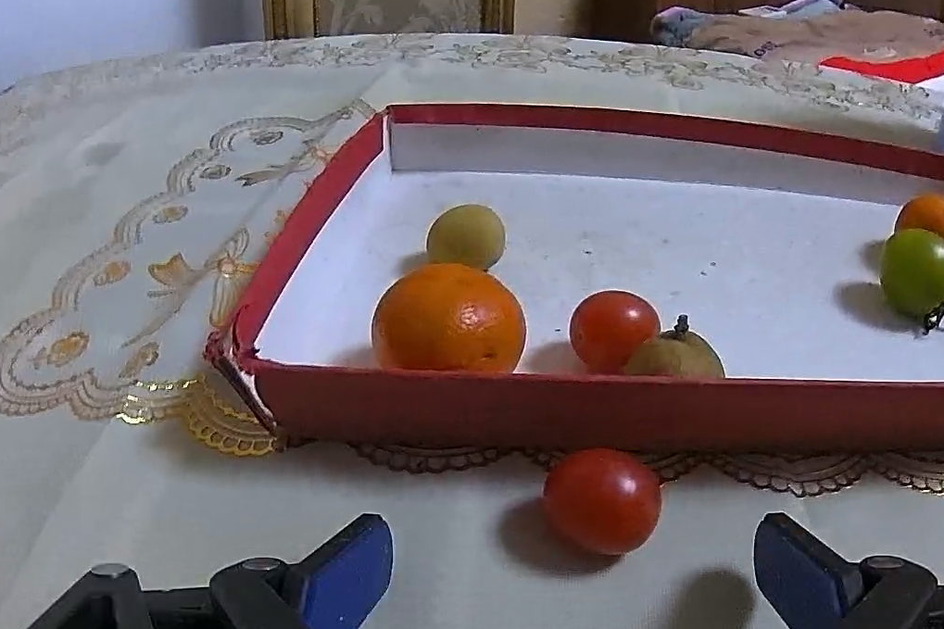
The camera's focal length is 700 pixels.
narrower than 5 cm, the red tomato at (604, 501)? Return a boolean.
True
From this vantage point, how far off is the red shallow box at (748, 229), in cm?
Around 30.2 cm
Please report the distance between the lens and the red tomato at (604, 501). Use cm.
Around 15.7 cm
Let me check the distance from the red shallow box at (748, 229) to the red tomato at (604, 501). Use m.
Around 0.186 m
